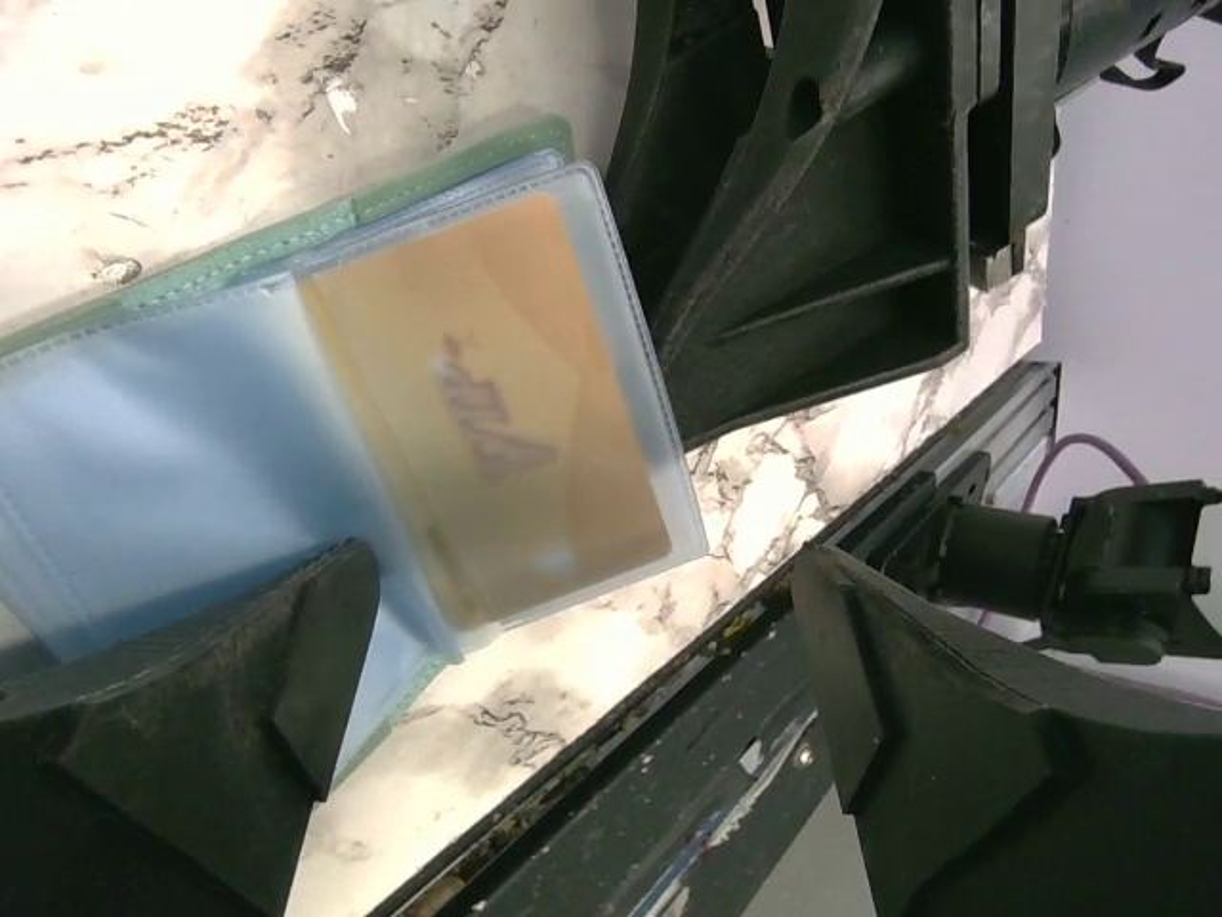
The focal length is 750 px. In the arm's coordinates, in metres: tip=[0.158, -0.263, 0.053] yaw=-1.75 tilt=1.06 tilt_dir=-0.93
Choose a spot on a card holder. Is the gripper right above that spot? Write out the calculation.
Card holder: at (174, 461)
Going straight down, the gripper lands at: (538, 550)
Offset right in the picture ≈ -0.058 m
Offset up in the picture ≈ 0.025 m
Picture right, in the arm's axes = (cos(yaw), sin(yaw)) = (cos(-1.75), sin(-1.75)) = (-0.178, -0.984)
Picture up, in the arm's axes = (-sin(yaw), cos(yaw)) = (0.984, -0.178)
Move = offset right × picture right + offset up × picture up = -0.058 × (-0.178, -0.984) + 0.025 × (0.984, -0.178) = (0.035, 0.053) m
New position = tip + move = (0.158, -0.263) + (0.035, 0.053) = (0.193, -0.210) m
Distance to move = √(0.035² + 0.053²) = 0.064 m
Lined up (within 0.02 m)? 0.064 ≥ 0.02, so no
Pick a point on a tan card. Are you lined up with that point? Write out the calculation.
Tan card: at (506, 430)
Going straight down, the gripper lands at: (538, 550)
Offset right in the picture ≈ -0.008 m
Offset up in the picture ≈ 0.027 m
Picture right, in the arm's axes = (cos(yaw), sin(yaw)) = (cos(-1.75), sin(-1.75)) = (-0.178, -0.984)
Picture up, in the arm's axes = (-sin(yaw), cos(yaw)) = (0.984, -0.178)
Move = offset right × picture right + offset up × picture up = -0.008 × (-0.178, -0.984) + 0.027 × (0.984, -0.178) = (0.028, 0.003) m
New position = tip + move = (0.158, -0.263) + (0.028, 0.003) = (0.186, -0.260) m
Distance to move = √(0.028² + 0.003²) = 0.028 m
Lined up (within 0.02 m)? 0.028 ≥ 0.02, so no
